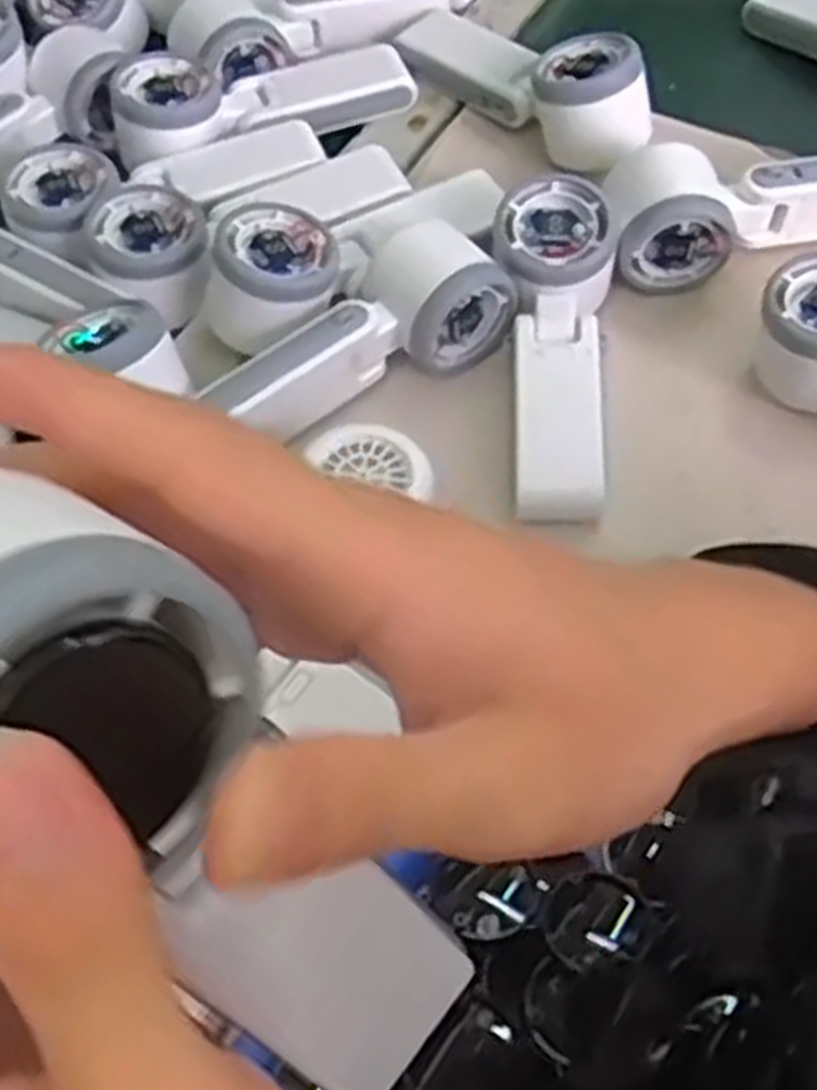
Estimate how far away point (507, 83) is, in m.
0.60
